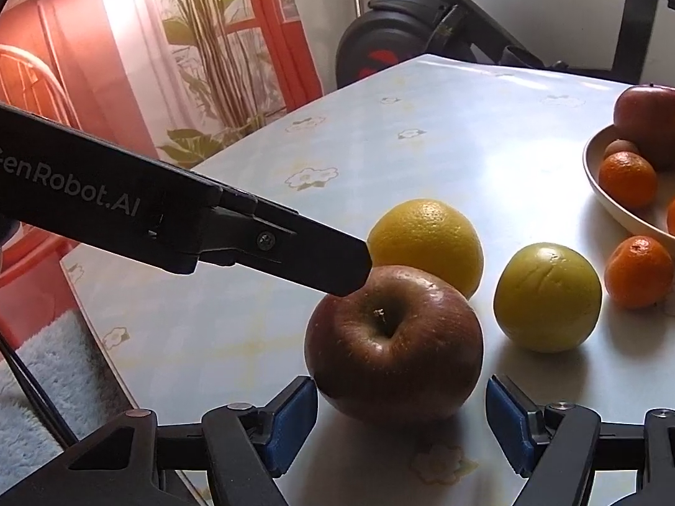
If the gripper traveled in a straight line from the camera to each object, which trip would be longer, the red apple located at (656,117) or the fruit located at (393,352)?
(a) the red apple
(b) the fruit
a
Making a two-panel strip of the fruit located at (393,352) and the red apple located at (656,117) arranged as they are in the photo, which panel goes on the left, the fruit located at (393,352) or the red apple located at (656,117)?
(a) the red apple
(b) the fruit
b
When shrinking the frame from the left edge only, which survives the crop longest, the red apple located at (656,117) or the exercise bike located at (417,13)?
(a) the exercise bike
(b) the red apple
b
A rangefinder aimed at the fruit located at (393,352) accidentally measured the exercise bike located at (417,13) instead. Is the resulting reading for the fruit located at (393,352) too high or too low?
(a) too low
(b) too high
b
